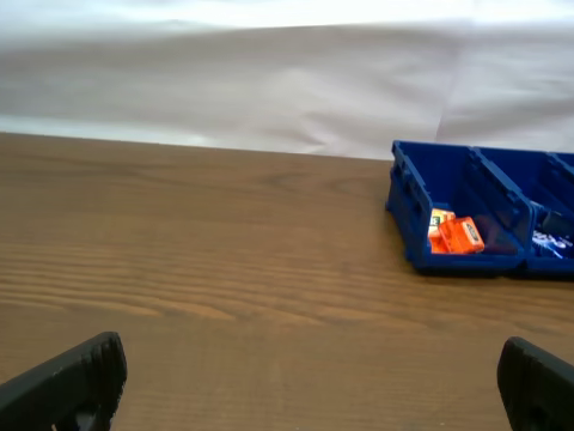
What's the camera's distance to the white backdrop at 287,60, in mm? 548 mm
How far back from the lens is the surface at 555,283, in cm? 38.2 cm
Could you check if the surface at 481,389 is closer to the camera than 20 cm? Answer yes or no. no
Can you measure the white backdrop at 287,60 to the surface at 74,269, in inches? 15.0 in
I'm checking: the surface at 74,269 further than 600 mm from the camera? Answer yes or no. no
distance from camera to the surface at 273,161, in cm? 59.7 cm
